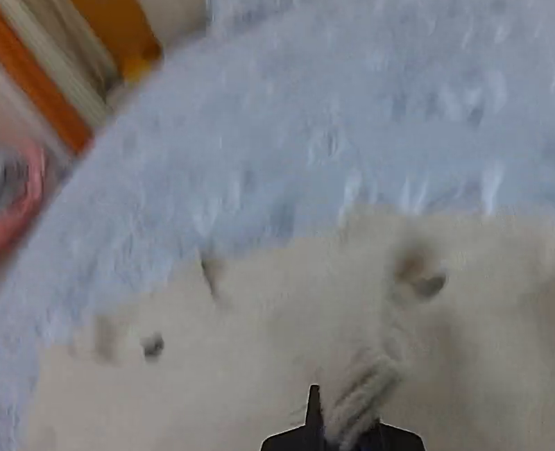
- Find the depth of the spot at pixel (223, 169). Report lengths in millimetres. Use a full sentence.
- Looking through the camera, the spot at pixel (223, 169) is about 541 millimetres away.
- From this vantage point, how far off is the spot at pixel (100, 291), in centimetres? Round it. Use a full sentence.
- The spot at pixel (100, 291) has a depth from the camera of 49 centimetres.
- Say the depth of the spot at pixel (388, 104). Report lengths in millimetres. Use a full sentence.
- The z-distance from the camera to the spot at pixel (388, 104) is 453 millimetres.
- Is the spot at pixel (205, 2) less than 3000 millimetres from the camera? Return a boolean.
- True
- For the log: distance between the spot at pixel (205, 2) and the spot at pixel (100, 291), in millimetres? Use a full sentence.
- Measured in 3D, the distance from the spot at pixel (205, 2) to the spot at pixel (100, 291) is 1356 millimetres.
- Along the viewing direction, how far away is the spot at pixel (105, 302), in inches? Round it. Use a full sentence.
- Looking through the camera, the spot at pixel (105, 302) is about 18 inches away.
